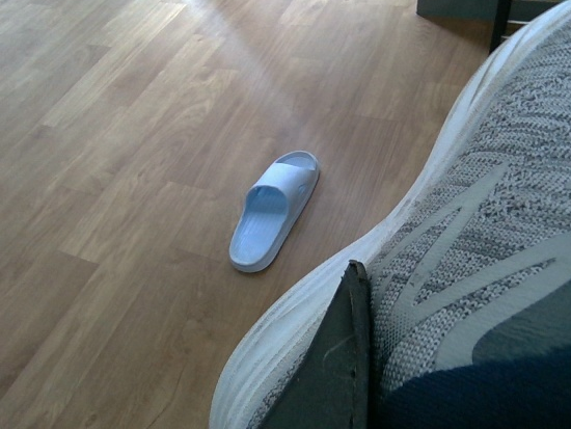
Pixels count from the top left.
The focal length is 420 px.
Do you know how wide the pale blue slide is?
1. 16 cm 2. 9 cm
2
